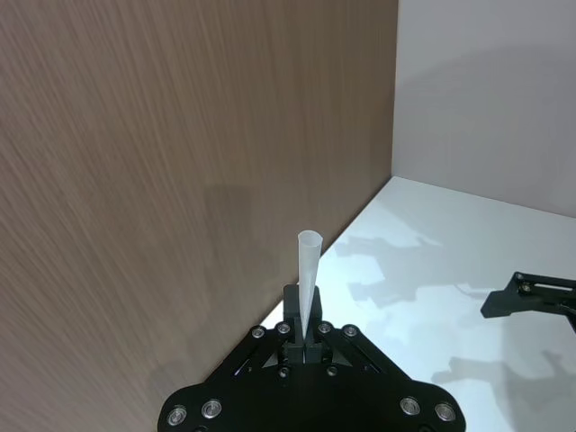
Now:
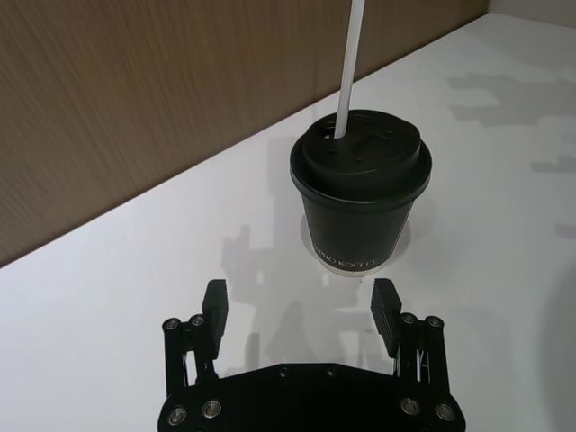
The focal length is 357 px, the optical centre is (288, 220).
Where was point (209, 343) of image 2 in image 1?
on the gripper
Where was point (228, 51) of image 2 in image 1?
[185, 326]
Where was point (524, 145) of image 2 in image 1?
[448, 344]
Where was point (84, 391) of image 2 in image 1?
out of view
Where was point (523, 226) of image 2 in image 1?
out of view
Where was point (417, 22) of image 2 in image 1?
[338, 216]
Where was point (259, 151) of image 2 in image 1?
hidden
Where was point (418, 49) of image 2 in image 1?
[343, 230]
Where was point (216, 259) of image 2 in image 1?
out of view
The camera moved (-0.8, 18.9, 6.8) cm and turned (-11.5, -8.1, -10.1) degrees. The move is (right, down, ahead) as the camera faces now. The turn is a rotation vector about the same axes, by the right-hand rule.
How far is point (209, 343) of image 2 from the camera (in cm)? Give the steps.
In image 1: it moves with the camera, so can't triangulate
Depth by eye ≈ 13.0 cm
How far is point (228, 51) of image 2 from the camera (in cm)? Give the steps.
In image 1: (185, 326)
Lens distortion: small
Corrected for the turn = (185, 326) rotated by (11.5, 8.1, 10.1) degrees = (231, 236)
Disparity in y = 236 - 51 = 185 px
Pixels from centre = 236 - 220 = 16 px
Depth = (focal length × move down - pixels from centre × move ahead) / disparity = (357 × 18.9 - 16 × 6.8) / 185 = (6747.3 - 108.8) / 185 = 6638.5 / 185 = 35.9 cm
